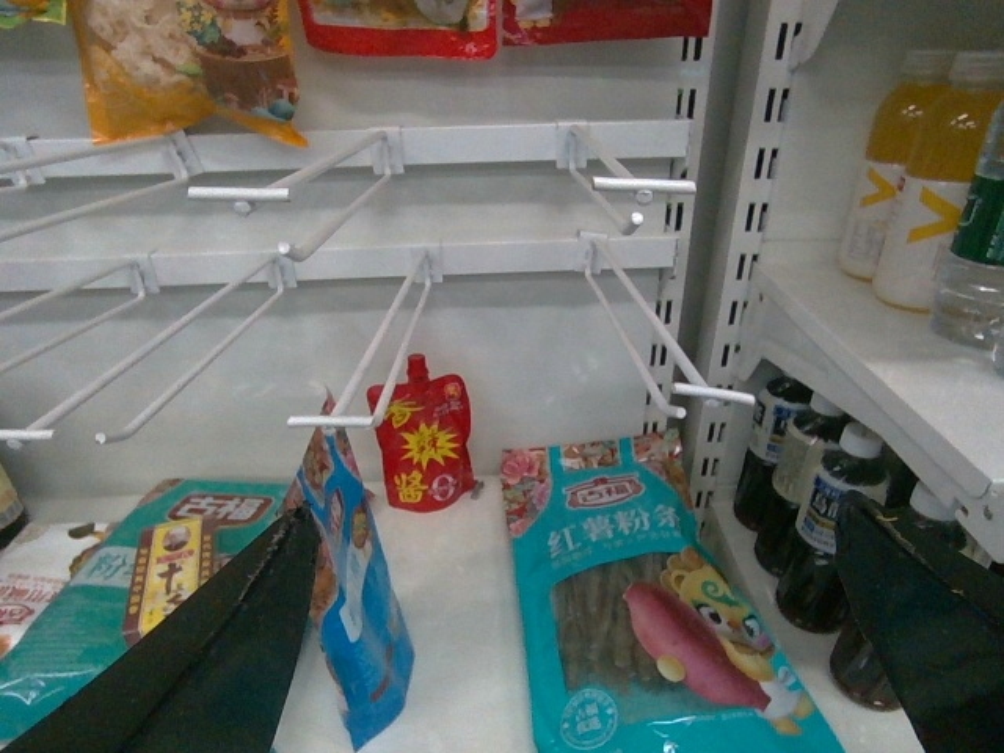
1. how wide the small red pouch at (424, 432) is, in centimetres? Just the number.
9.3
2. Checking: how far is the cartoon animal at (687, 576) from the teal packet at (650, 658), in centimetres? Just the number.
9.0
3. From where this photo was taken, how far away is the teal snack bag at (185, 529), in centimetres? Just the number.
53.3
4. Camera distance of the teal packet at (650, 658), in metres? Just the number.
0.458
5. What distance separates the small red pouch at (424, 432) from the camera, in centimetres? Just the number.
63.3
